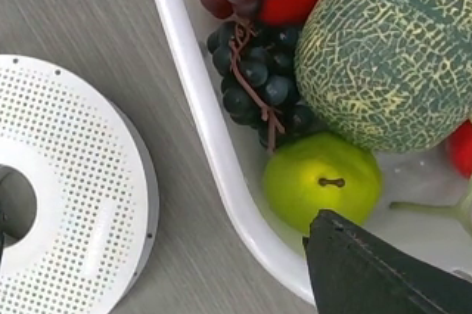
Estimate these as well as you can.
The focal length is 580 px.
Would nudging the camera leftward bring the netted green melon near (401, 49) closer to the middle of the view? No.
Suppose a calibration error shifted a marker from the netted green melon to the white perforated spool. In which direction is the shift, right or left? Left.
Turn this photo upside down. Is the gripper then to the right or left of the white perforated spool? Left.
